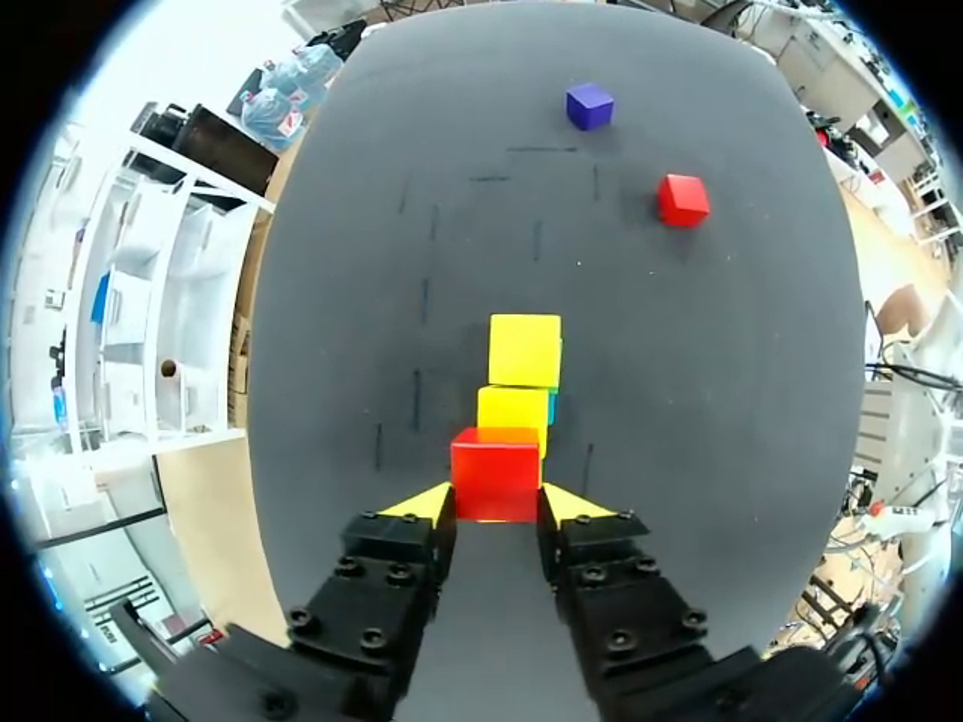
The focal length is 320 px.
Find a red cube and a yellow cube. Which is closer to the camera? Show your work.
Red cube: at (497, 462), depth ≈ 10.5 cm
Yellow cube: at (527, 339), depth ≈ 13.3 cm
Comparison: 10.5 < 13.3
Answer: red cube
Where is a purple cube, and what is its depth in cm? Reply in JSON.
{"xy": [590, 106], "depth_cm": 18.3}
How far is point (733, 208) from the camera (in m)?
0.192
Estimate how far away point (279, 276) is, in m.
0.264
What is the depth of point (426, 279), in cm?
23.6
